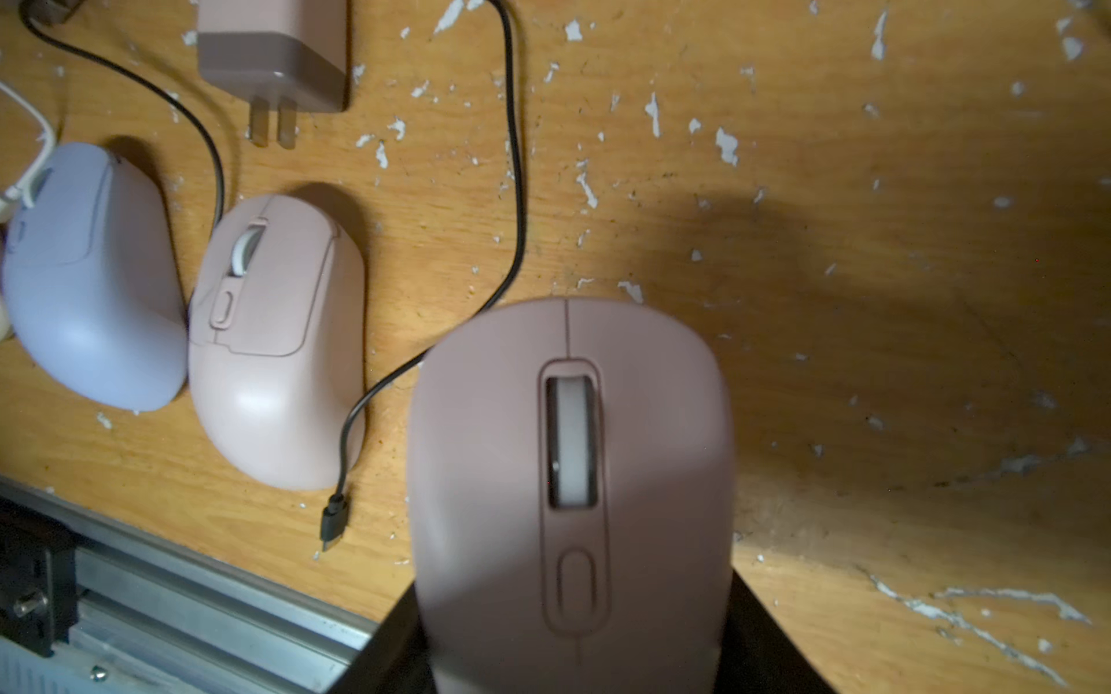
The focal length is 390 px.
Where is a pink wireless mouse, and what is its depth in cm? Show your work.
Position in the image: (275, 307)
Edges: (274, 485), (278, 195)
Span in the image = √((278 - 274)² + (485 - 195)²) = 290 px
Actual span ≈ 10.0 cm
Distance from the camera = focal length × actual span / span in the image = 390 × 10.0 / 290 = 13.4 cm
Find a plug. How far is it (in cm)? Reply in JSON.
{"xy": [272, 47], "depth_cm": 12.5}
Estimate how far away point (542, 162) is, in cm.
13.4
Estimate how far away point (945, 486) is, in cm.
11.5
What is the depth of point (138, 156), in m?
0.178
